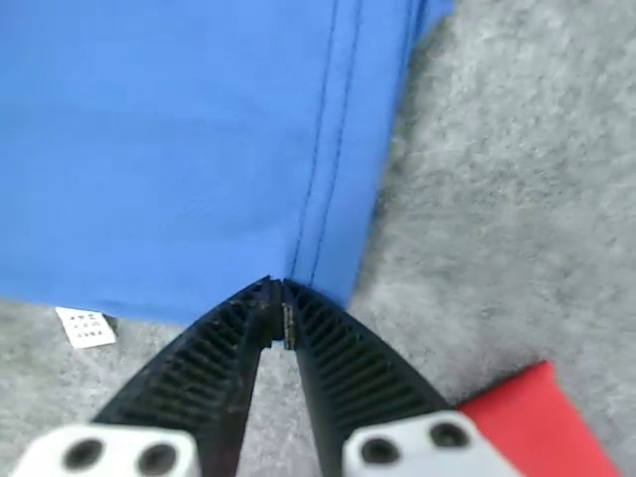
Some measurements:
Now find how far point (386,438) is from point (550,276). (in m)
0.096

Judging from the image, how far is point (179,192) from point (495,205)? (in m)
0.094

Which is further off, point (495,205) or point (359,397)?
point (495,205)

